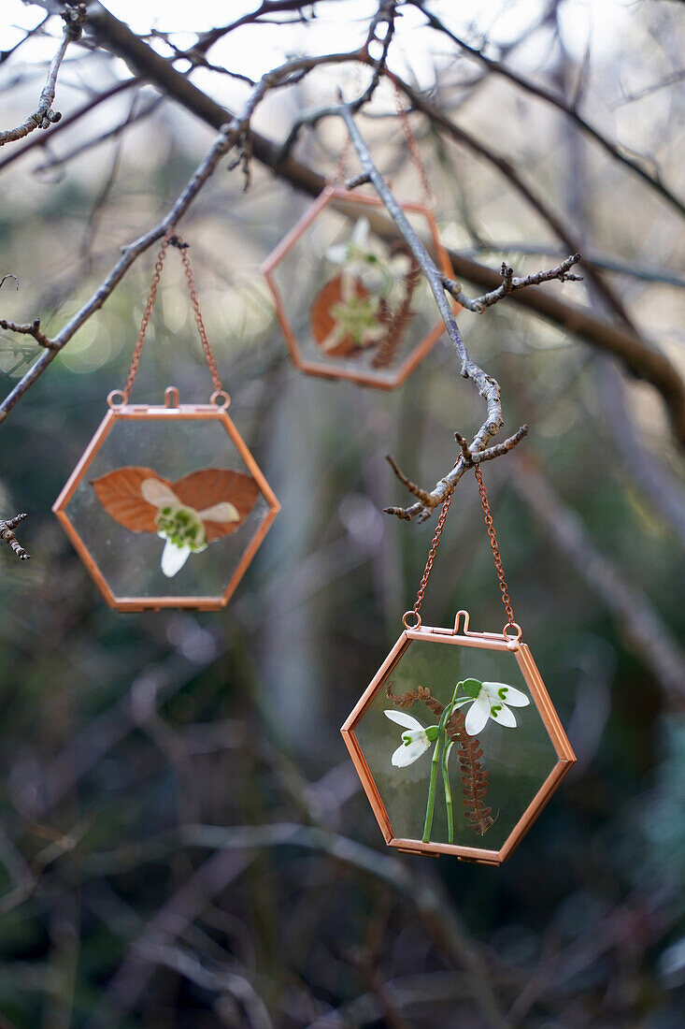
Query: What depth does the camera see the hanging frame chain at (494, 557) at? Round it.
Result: Roughly 54 cm from the viewpoint.
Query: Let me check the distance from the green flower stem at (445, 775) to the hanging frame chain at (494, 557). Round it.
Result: Best guess: 12 cm.
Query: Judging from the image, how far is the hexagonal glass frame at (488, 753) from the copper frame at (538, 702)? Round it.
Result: Around 4 cm.
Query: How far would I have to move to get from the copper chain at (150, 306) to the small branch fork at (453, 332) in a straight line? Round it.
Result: Somewhere around 21 cm.
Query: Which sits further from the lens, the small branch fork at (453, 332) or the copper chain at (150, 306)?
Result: It's the copper chain.
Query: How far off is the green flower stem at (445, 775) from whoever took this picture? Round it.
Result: That's 57 cm.
